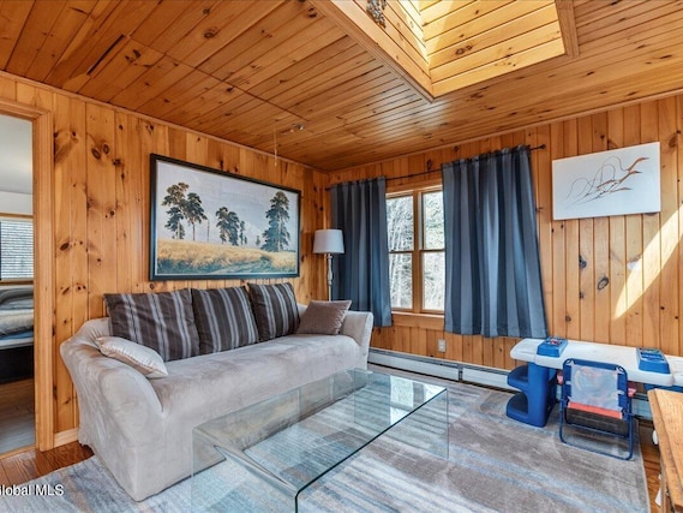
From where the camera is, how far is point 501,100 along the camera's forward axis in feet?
8.44

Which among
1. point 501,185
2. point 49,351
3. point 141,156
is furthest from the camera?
point 501,185

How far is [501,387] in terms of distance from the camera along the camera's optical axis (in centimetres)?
317

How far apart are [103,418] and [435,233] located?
313cm

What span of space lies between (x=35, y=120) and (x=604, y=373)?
380 cm

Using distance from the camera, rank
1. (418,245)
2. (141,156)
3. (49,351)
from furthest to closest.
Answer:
1. (418,245)
2. (141,156)
3. (49,351)

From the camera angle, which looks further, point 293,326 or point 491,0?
point 293,326

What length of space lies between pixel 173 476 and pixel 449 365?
2.54 meters

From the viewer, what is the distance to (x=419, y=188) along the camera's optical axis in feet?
12.3

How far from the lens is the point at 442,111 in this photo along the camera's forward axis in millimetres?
2729

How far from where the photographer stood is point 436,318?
140 inches

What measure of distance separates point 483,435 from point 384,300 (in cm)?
172

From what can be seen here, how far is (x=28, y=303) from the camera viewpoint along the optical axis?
4296 mm

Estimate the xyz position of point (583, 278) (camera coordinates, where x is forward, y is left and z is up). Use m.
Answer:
(2.87, -1.92, -0.17)

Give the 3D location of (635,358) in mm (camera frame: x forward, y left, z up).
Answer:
(2325, -1875, -654)

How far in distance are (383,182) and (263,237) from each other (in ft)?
4.74

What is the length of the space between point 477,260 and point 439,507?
85.2 inches

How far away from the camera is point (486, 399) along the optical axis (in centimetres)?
294

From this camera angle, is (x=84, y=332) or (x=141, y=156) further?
(x=141, y=156)

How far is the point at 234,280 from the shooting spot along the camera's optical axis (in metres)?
3.29

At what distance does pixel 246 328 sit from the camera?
2.87 meters

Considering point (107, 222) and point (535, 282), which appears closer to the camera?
point (107, 222)

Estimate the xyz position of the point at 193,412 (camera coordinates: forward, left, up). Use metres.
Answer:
(1.82, 0.79, -0.83)
